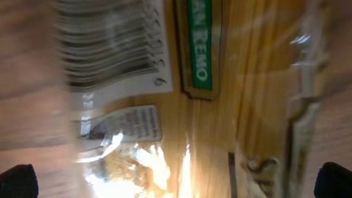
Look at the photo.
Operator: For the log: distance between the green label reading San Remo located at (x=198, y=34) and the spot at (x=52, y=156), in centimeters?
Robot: About 11.3 centimeters.
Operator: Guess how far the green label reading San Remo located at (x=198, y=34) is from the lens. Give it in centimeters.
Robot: About 6.4 centimeters.
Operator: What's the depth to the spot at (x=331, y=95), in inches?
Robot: About 4.5 inches.
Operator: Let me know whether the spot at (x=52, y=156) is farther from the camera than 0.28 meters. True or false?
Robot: False.
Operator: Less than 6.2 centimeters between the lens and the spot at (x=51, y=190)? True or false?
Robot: False.
